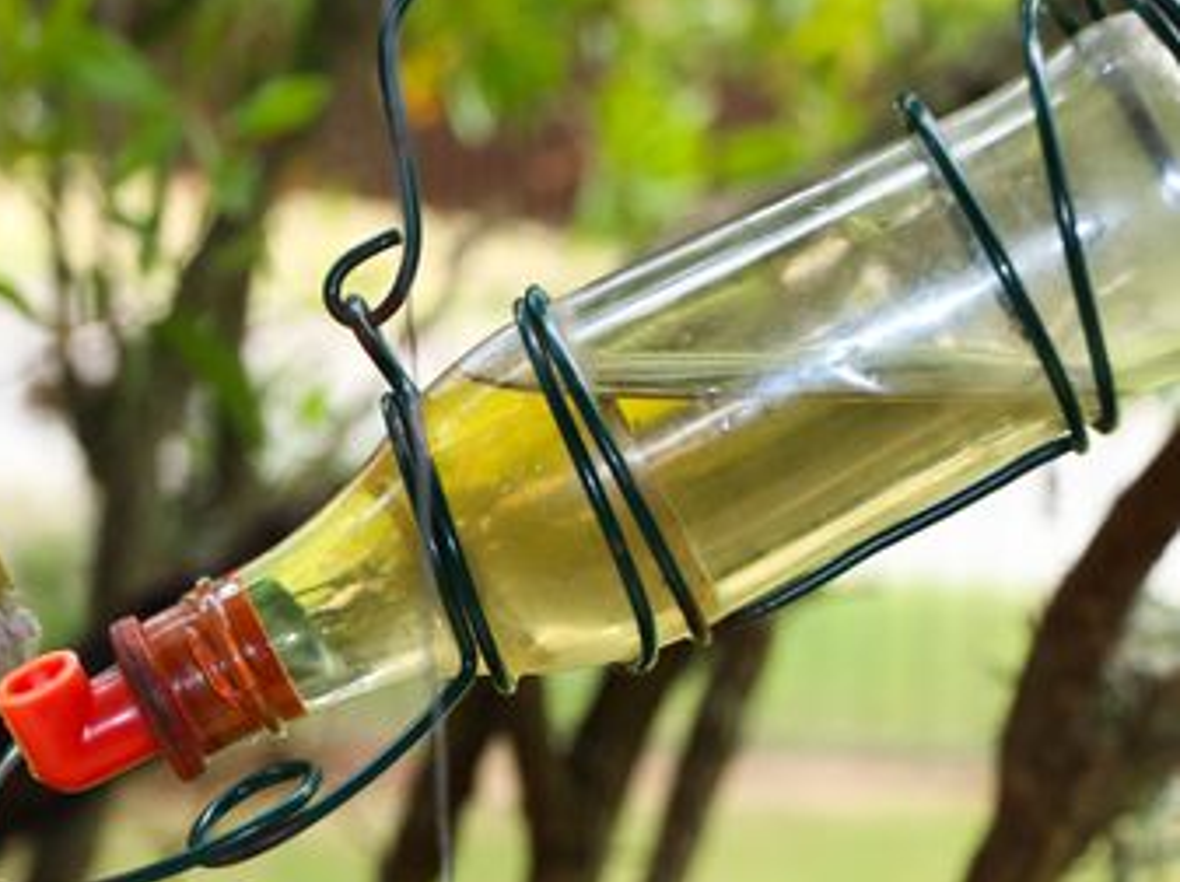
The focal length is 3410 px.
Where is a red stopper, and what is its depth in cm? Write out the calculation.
Pixel: (71, 722)
Edges: (1, 680), (145, 761)
Size in the image = √((145 - 1)² + (761 - 680)²) = 165 px
True size ≈ 5.9 cm
Distance = focal length · true size / size in the image = 3410 · 5.9 / 165 = 121.9 cm
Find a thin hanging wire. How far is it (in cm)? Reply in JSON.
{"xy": [439, 789], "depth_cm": 140.2}
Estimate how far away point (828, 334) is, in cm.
130.9
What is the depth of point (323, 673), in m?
1.290
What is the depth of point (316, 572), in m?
1.297
